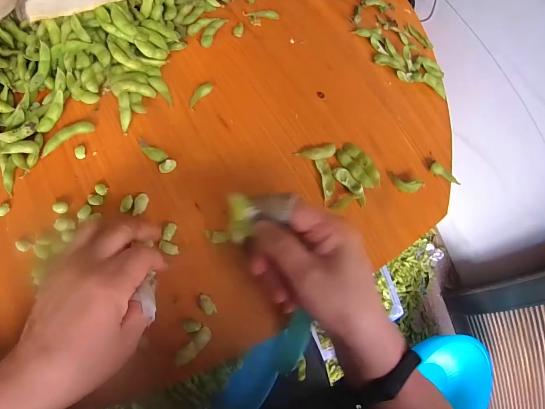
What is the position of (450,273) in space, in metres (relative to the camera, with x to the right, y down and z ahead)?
(0.747, 0.281, 1.315)

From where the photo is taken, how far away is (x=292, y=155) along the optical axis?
0.36 m

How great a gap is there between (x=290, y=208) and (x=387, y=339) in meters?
0.13

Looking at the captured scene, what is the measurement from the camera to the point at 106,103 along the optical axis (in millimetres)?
326

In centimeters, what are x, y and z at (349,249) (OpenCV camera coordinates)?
(5.6, 3.2, 24.9)

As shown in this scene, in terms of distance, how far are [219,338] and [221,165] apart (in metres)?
0.16

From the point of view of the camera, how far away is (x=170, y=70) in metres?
0.35

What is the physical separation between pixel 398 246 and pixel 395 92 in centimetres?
18.9

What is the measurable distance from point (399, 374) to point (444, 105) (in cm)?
34.2

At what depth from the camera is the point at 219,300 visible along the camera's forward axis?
300 mm

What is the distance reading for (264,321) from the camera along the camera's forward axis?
1.000 ft

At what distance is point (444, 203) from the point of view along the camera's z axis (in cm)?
39.4

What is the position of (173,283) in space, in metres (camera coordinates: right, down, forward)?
(-0.083, 0.068, 0.293)

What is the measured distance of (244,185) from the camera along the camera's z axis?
338 mm

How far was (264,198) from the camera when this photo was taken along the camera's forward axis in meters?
0.28

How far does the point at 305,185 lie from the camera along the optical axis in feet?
1.15
